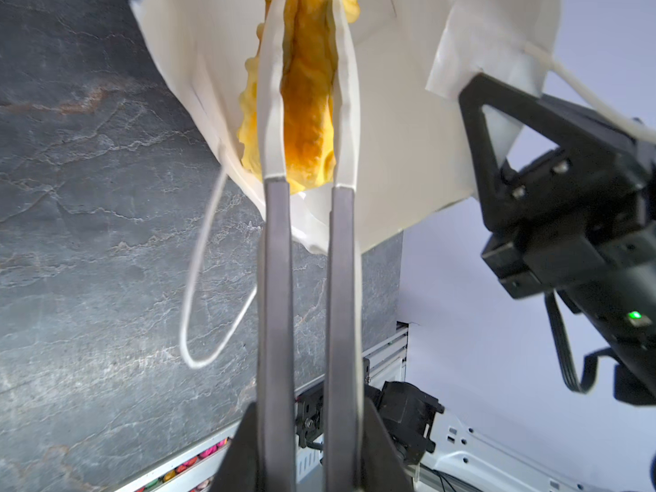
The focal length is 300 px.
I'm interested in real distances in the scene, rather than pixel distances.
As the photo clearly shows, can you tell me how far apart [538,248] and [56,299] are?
282 mm

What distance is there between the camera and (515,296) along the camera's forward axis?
170 mm

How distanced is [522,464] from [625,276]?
0.289 meters

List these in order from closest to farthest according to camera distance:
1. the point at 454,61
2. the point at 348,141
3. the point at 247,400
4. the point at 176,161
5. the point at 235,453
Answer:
the point at 235,453 → the point at 348,141 → the point at 454,61 → the point at 176,161 → the point at 247,400

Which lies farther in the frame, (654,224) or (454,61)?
(454,61)

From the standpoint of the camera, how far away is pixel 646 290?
0.511ft

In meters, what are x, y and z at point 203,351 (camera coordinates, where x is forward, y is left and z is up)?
(0.278, 0.119, -0.093)

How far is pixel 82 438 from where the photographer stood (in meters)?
0.199

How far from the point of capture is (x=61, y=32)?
0.177 meters

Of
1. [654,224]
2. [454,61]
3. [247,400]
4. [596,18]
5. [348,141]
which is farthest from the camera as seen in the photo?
[596,18]

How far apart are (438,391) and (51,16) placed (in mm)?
838

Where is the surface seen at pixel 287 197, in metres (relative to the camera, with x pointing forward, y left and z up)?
(0.081, 0.011, 0.012)

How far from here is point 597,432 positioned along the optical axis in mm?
587

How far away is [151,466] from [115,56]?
1.009 feet

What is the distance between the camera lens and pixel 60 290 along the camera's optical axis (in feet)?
0.603

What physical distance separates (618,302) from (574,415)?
598mm

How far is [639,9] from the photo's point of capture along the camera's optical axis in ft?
1.686

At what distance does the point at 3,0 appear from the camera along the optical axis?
6.10 inches

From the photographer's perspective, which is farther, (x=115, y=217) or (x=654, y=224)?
(x=115, y=217)

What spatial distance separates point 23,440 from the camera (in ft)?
0.567

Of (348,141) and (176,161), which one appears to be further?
(176,161)

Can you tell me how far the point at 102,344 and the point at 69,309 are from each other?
0.033 meters

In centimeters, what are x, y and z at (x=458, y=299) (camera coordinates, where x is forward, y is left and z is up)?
(68.6, -28.2, -10.9)
